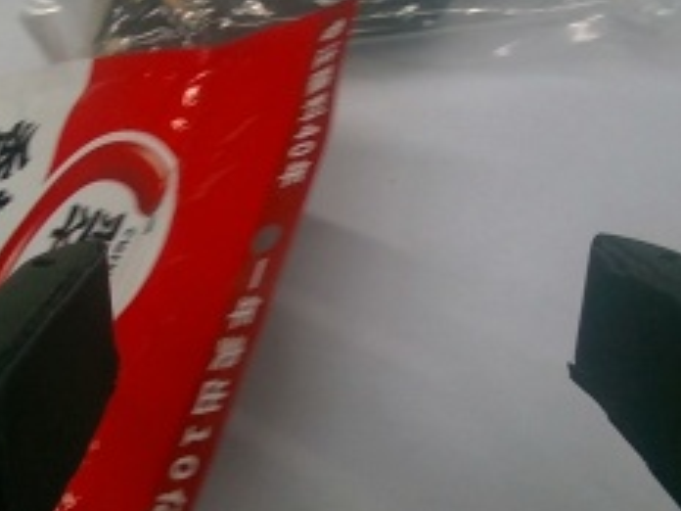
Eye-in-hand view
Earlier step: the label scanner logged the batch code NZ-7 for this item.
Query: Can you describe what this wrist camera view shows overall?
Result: A glossy packet with printed Chinese characters lies on the left side of a plain, pale surface. Two dark gripper fingers reach in from the left and right edges, and some clear, shiny plastic runs along the top. The right half of the surface is mostly empty.
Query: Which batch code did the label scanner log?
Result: The label scanner logged batch code NZ-7.
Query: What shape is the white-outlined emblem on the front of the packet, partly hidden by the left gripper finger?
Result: Rounded, like an oval
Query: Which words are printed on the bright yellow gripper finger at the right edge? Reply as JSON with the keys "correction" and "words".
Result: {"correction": "The gripper finger at the right edge is black or very dark, not bright yellow.", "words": null}
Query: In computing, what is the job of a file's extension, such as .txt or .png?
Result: It indicates the file's format, which helps the computer choose a program to open it.
Query: distance camera the red bag at (36, 212)
Result: about 194 mm
